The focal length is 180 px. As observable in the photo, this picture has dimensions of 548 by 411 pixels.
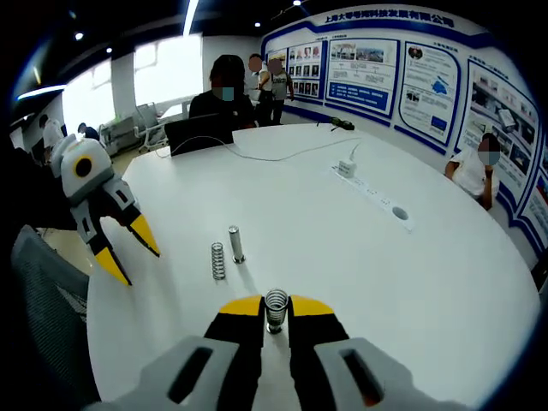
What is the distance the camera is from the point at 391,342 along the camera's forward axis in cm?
13.3

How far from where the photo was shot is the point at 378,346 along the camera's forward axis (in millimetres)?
134

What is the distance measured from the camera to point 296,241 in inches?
10.16

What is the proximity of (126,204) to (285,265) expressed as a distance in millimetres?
211

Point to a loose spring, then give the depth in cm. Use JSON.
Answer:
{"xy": [217, 260], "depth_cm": 21.6}

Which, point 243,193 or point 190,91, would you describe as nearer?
point 243,193

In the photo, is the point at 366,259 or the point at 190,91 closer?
the point at 366,259

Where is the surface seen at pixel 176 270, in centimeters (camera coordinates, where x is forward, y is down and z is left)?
(20.7, 7.8, 13.4)

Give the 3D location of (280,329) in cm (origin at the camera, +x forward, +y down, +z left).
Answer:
(15.6, 11.9, -0.3)

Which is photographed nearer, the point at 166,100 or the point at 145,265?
the point at 145,265

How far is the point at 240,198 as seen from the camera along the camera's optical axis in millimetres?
335

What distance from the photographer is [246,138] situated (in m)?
0.64

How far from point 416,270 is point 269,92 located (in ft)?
8.27

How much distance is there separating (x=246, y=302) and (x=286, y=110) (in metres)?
4.10

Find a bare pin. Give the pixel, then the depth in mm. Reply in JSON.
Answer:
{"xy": [233, 244], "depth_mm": 202}

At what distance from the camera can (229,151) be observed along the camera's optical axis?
531mm

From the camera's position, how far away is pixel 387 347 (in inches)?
5.12

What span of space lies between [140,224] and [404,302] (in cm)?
32.9

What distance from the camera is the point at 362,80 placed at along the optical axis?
168.8cm
